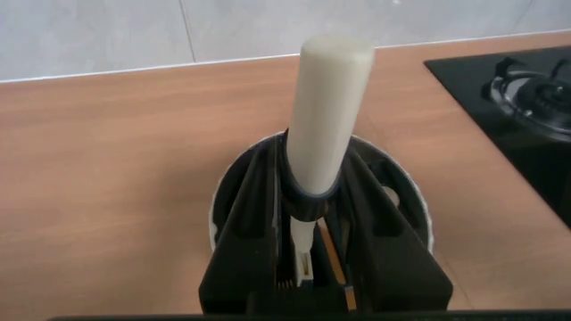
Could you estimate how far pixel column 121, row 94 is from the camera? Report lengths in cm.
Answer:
roughly 57.2 centimeters
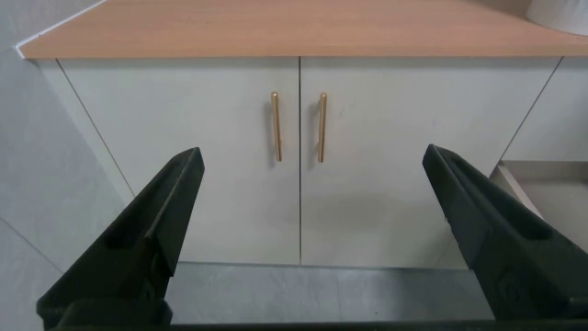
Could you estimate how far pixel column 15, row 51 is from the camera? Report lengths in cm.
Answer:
roughly 48.9 centimeters
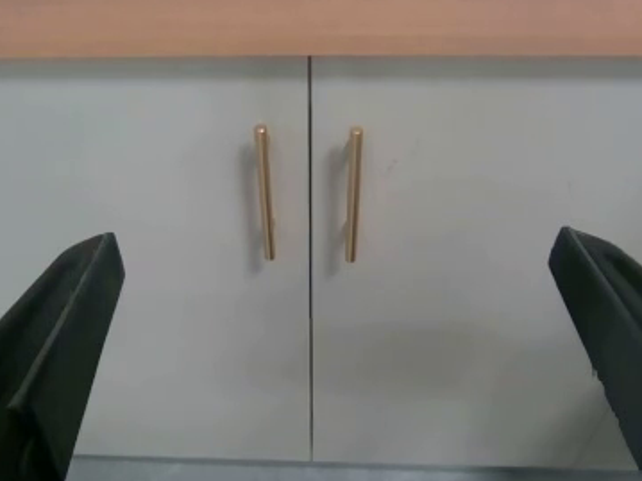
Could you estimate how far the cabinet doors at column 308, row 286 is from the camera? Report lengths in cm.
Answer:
roughly 69.0 centimeters
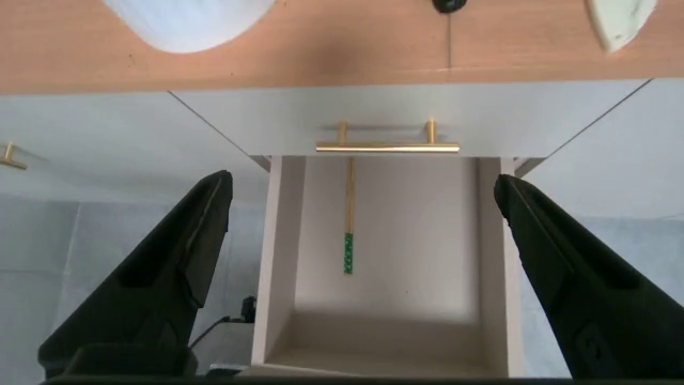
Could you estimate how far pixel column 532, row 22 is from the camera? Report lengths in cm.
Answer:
roughly 27.4 centimeters
